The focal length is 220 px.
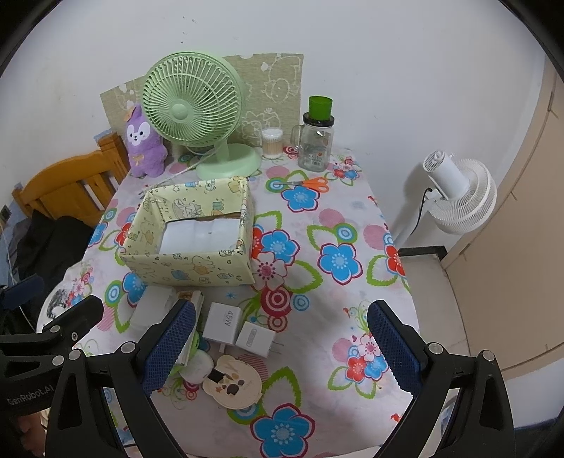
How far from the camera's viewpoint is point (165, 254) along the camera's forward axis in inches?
10.21

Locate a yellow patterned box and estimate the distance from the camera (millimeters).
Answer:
(190, 267), 279 millimeters

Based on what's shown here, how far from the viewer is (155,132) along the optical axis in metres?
0.459

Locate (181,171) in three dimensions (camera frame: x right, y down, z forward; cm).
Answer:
(-27.6, -19.7, 54.2)

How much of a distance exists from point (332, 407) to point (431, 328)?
111.1 cm

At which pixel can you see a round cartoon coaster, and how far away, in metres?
(232, 382), 0.246 metres

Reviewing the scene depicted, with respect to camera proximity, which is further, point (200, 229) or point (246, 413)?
point (200, 229)

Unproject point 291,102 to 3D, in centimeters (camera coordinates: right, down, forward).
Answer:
(2.9, -37.6, 50.3)

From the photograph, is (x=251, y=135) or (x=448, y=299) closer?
(x=251, y=135)

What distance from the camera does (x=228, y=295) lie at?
334 mm

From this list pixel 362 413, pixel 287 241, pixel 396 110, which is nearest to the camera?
pixel 362 413

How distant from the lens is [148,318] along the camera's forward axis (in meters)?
0.262

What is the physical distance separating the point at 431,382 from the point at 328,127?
1.592 ft

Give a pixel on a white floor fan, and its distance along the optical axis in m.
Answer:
(457,193), 0.507 m

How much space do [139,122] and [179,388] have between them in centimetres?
61.8

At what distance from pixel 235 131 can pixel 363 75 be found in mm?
402

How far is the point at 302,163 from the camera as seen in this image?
1.700 ft

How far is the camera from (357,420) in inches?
8.42

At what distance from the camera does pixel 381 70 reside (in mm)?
409

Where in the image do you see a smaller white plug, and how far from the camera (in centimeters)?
[255,339], 27.1 centimeters

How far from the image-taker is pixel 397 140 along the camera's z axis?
589 mm
